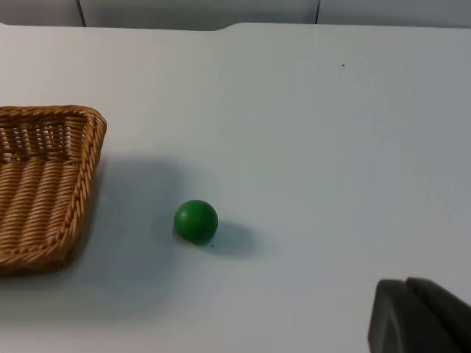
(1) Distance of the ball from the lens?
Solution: 43.1cm
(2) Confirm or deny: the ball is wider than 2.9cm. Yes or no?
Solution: Yes
